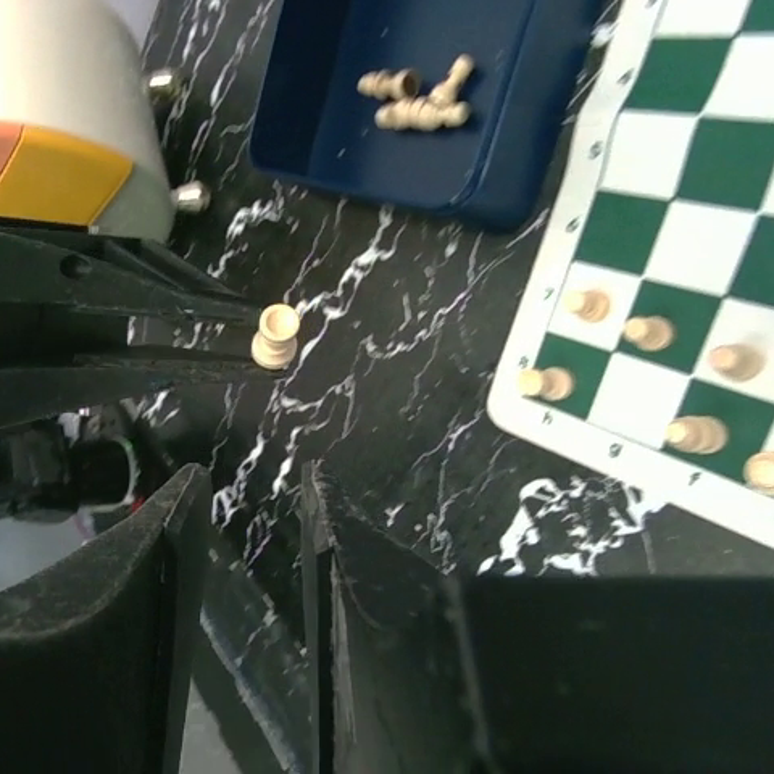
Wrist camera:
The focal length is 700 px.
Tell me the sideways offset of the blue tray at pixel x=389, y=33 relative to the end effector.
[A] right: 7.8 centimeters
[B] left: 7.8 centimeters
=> A
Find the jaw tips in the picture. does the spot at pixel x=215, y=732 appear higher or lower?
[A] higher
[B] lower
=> B
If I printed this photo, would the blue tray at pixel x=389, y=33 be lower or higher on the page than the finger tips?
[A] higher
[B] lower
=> A
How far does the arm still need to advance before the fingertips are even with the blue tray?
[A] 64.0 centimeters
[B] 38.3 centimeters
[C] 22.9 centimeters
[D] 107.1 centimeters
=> B
